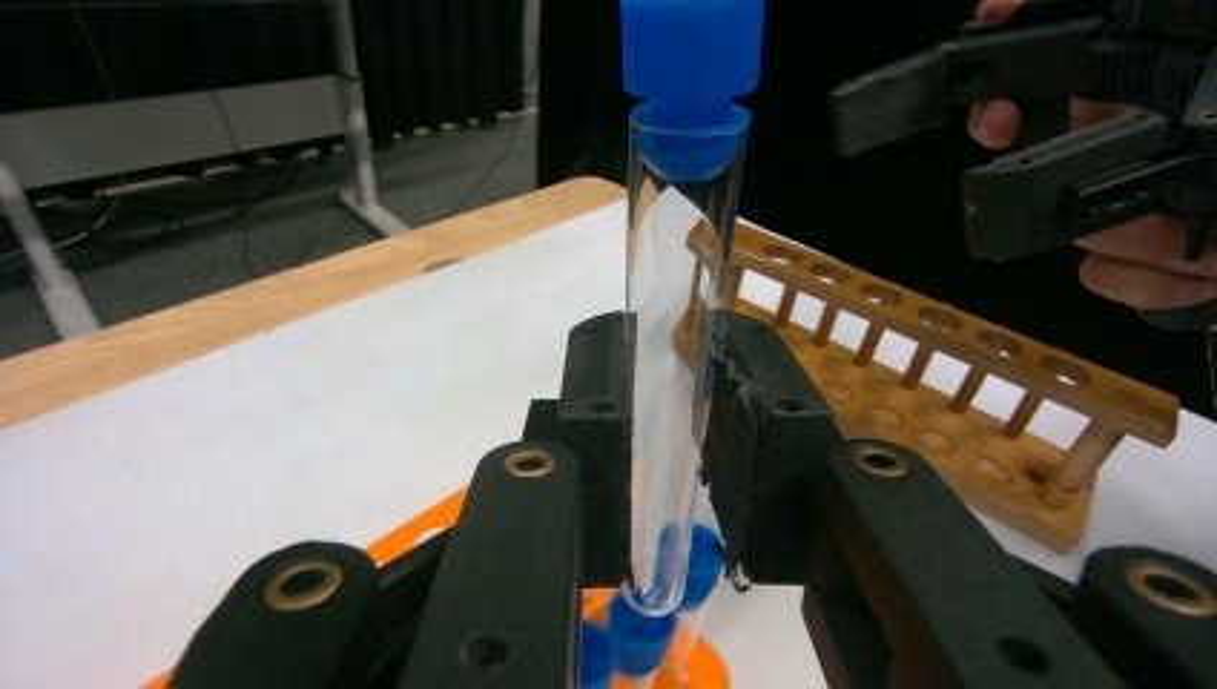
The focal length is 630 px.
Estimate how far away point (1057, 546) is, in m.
0.312
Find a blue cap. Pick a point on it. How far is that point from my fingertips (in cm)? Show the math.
Where the fingertips would meet: at (661, 387), depth: about 11.4 cm
Blue cap: at (641, 633), depth: about 14.0 cm
Forward = object depth - fingertip depth = 14.0 - 11.4 = 2.6 cm
Right of the fingertips: about -0.2 cm
Down from the fingertips: about 5.7 cm
Distance = sqrt(forward^2 + right^2 + down^2) = sqrt(2.6^2 + (-0.2)^2 + 5.7^2) = 6.3 cm
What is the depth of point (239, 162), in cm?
194.8
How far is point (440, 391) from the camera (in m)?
0.368
